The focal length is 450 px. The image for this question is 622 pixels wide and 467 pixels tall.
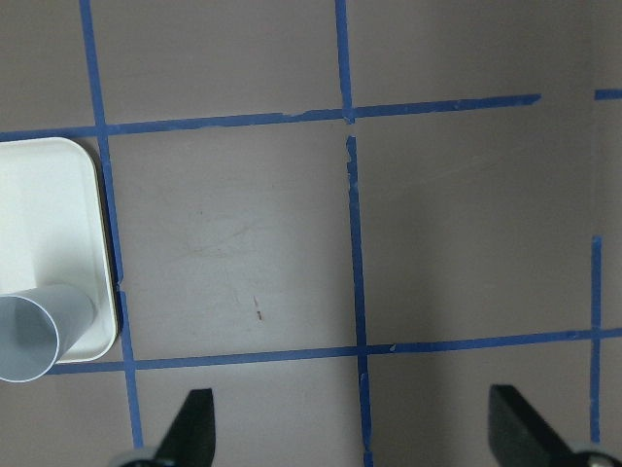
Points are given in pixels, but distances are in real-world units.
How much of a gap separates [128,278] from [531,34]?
45.9cm

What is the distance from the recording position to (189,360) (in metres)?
0.468

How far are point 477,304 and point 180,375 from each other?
31.6cm

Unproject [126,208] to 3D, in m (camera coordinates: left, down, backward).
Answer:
(0.185, -0.026, -0.447)

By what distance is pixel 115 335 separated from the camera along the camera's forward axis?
455 mm

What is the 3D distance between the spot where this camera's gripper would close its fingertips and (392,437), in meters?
0.363

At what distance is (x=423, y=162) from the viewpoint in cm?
44.2

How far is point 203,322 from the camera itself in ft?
1.519

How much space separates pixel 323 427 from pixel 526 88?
0.399m

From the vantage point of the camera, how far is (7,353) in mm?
398

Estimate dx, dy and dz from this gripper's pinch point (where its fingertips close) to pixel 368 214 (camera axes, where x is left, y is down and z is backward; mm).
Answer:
(-42, -78, -288)

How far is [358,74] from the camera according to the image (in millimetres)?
431

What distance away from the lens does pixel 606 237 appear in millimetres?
452

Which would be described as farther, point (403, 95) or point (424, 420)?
point (424, 420)

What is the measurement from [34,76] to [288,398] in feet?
1.330

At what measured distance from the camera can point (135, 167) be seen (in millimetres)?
442

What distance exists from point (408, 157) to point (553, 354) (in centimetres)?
25.5

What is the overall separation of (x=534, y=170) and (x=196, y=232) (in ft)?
1.112

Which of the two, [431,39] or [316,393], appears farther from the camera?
[316,393]

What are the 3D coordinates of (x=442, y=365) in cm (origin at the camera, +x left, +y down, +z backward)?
(-13.4, 13.5, -46.9)

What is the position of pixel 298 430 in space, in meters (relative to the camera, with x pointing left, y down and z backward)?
(0.016, 0.207, -0.478)

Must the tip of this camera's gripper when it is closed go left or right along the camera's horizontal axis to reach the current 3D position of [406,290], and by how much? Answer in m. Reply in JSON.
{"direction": "right", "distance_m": 0.082}

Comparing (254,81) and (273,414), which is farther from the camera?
(273,414)

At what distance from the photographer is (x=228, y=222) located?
0.449m

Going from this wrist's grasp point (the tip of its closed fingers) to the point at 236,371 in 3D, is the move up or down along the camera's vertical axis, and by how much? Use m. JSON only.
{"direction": "down", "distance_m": 0.084}
